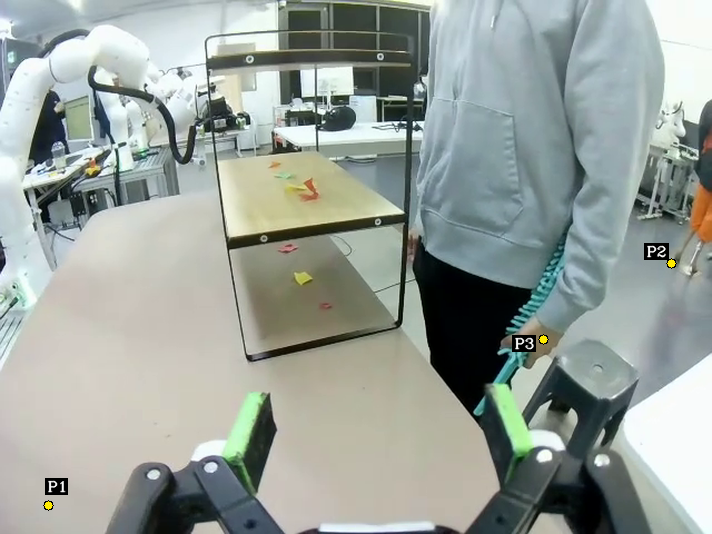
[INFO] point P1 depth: 10.3 inches
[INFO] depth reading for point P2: 99.3 inches
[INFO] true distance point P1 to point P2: 144.3 inches
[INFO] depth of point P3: 23.9 inches
